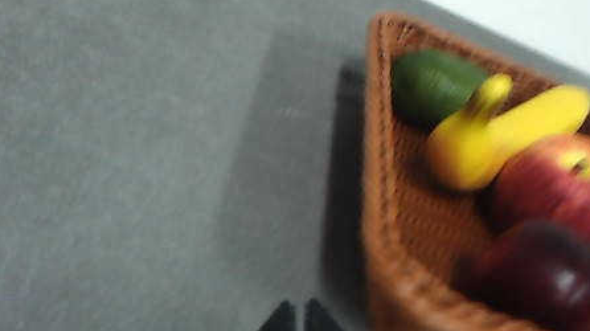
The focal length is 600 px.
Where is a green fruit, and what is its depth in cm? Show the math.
Location: (433, 81)
Opposite edges: (400, 116), (454, 54)
Span in pixels = √((454 − 400)² + (116 − 54)²) = 82 px
True span ≈ 6.2 cm
Distance from the camera = focal length × true span ÷ span in pixels = 600 × 6.2 ÷ 82 = 45.4 cm
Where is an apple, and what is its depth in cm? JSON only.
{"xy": [565, 179], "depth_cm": 33.9}
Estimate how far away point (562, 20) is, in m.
0.72
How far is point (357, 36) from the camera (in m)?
0.56
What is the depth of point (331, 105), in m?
0.45
